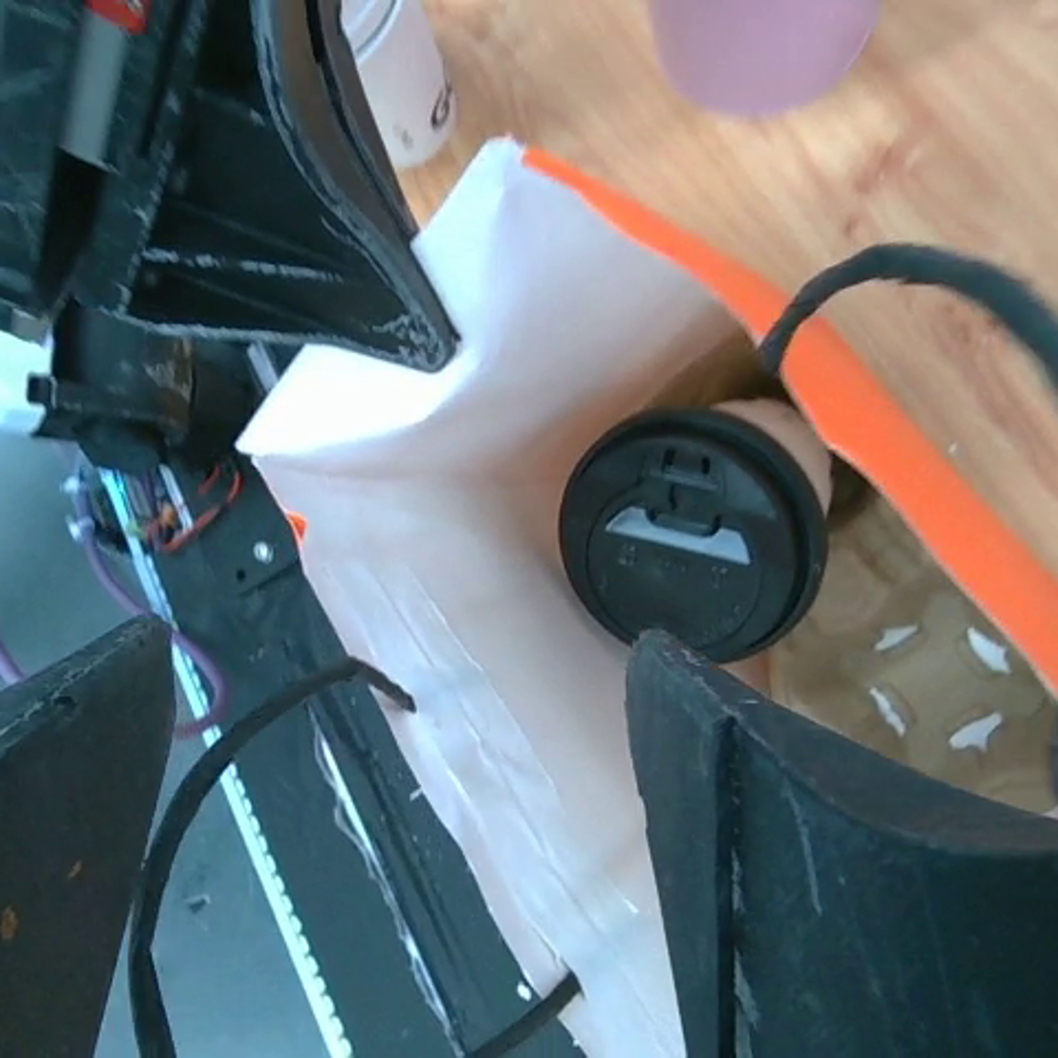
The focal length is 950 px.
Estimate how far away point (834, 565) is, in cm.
42.8
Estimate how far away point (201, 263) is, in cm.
20.4
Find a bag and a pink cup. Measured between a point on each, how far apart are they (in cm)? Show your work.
Bag: at (415, 463), depth ≈ 27.1 cm
Pink cup: at (752, 54), depth ≈ 42.3 cm
Difference across the image ≈ 24.4 cm
Depth difference = 42.3 - 27.1 = 15.2 cm
Distance = √(difference across the image² + depth difference²) = √(24.4² + 15.2²) = 28.7 cm
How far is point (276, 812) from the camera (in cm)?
50.3
